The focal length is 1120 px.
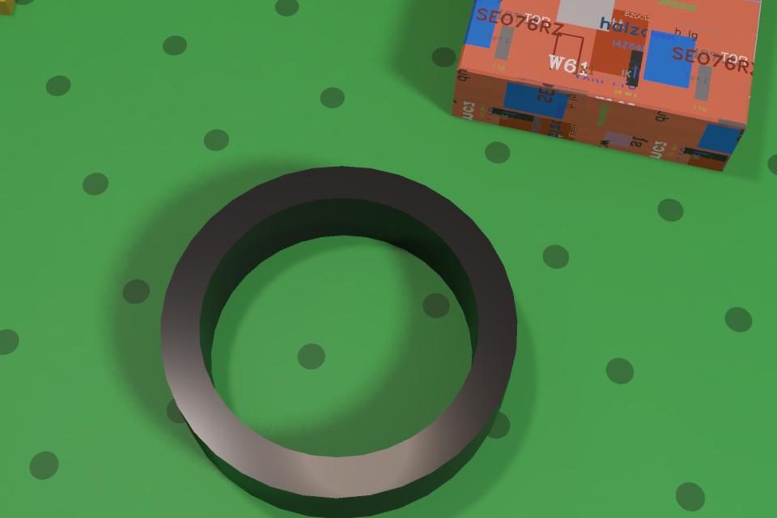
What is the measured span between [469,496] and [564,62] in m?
0.132

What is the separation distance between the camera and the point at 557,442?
0.315 m

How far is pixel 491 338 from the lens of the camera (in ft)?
0.994

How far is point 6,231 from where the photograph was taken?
0.342 meters

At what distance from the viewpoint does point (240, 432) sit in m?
0.291

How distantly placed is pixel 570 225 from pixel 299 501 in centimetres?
12.0

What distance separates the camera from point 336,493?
284mm

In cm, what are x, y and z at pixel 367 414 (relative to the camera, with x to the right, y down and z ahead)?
(-0.6, 4.4, 31.8)

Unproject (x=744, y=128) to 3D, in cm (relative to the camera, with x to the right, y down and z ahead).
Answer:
(10.5, -3.8, 33.0)

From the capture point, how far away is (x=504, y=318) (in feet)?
1.002

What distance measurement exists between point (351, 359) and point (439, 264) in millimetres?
38

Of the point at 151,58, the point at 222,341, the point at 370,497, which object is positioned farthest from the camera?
the point at 151,58

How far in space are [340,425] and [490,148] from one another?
4.03 inches

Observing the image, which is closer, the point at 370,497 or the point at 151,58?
the point at 370,497

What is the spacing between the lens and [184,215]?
1.133 feet

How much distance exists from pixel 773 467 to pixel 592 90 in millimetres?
120

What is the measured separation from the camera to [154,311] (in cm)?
33.2

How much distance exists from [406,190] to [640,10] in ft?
0.314

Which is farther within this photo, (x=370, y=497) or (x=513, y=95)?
(x=513, y=95)

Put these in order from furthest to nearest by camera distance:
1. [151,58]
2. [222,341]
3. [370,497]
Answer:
[151,58] > [222,341] > [370,497]

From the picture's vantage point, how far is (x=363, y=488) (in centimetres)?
28.5

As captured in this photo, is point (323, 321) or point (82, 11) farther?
point (82, 11)

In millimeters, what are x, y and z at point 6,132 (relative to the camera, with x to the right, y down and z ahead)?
(-122, -40, 358)
